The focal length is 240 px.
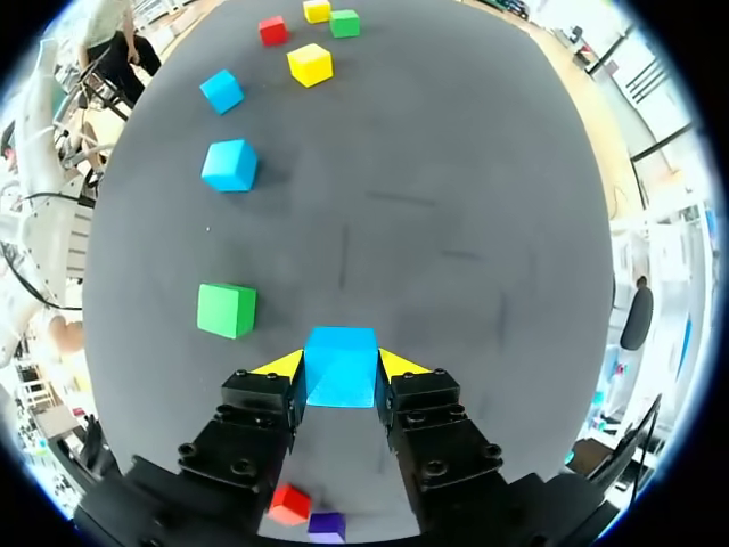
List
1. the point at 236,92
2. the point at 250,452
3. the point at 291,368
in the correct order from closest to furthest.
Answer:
the point at 250,452 → the point at 291,368 → the point at 236,92

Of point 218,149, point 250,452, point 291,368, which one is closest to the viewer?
point 250,452

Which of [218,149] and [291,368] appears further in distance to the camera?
[218,149]

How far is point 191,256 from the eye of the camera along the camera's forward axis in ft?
0.540

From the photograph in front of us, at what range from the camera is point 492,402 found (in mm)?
154

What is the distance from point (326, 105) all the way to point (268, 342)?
19.8 centimetres

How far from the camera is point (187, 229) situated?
166 millimetres

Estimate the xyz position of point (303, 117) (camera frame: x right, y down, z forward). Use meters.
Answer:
(-0.038, -0.125, 0.174)

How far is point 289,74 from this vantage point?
17.9 cm

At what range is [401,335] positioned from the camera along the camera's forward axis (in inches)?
6.30

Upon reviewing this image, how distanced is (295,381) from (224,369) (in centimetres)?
11.7

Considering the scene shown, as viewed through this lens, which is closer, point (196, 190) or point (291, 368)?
point (291, 368)

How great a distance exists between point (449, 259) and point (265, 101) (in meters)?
0.210

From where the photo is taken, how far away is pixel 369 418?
6.08 inches

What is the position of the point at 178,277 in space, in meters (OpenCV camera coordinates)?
(-0.141, 0.010, 0.163)

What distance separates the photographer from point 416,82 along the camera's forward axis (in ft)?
0.585

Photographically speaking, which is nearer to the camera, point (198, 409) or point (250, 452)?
point (250, 452)

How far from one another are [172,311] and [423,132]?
0.259 metres

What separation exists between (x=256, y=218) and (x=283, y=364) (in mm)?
118

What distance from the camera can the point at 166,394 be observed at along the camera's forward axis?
0.505 feet

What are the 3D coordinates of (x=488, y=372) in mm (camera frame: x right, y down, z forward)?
(112, 86, 157)

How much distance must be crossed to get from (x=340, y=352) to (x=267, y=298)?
9.0 centimetres

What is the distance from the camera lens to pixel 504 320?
160 mm
